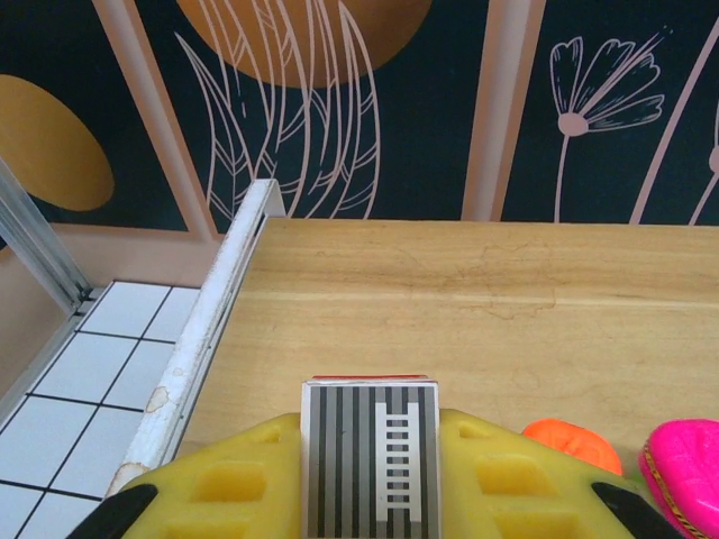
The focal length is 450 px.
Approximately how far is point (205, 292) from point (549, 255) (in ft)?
0.51

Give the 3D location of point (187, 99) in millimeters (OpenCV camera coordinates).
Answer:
(-177, -179, 452)

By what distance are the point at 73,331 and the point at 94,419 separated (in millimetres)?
173

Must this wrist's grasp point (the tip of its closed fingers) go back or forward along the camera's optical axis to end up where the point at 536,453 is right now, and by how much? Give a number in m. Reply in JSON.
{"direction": "back", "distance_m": 0.023}

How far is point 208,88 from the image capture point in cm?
44.0

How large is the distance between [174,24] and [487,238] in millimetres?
362

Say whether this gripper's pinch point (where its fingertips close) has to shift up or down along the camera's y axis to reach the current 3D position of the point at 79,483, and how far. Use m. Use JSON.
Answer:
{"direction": "down", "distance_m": 0.192}

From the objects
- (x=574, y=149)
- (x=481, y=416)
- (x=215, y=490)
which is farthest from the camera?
(x=574, y=149)

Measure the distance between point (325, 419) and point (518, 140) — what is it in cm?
41.1

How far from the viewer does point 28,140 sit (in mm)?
523

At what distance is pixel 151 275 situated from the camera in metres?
0.67

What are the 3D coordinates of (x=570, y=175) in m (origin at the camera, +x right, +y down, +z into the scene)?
(0.212, -0.099, 0.443)

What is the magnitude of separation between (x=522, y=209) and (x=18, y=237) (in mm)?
653

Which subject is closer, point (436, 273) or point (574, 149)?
point (436, 273)

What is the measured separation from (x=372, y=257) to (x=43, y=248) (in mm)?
619

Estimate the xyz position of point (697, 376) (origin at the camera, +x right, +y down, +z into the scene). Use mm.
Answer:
(123, 37, 160)

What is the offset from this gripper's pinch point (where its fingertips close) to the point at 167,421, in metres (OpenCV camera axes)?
(-0.060, 0.010, 0.040)

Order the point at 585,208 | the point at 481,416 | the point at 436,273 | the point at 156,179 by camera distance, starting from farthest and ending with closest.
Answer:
the point at 156,179 → the point at 585,208 → the point at 436,273 → the point at 481,416

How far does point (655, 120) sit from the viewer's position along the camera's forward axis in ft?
1.29

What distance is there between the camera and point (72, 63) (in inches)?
17.47

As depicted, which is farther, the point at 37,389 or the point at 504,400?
the point at 37,389

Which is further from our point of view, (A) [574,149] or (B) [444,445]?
(A) [574,149]

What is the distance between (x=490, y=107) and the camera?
408 millimetres

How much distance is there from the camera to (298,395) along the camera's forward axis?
0.16 metres

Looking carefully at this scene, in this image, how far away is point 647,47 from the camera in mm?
354

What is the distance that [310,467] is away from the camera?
0.08m

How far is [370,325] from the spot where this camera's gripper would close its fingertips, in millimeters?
93
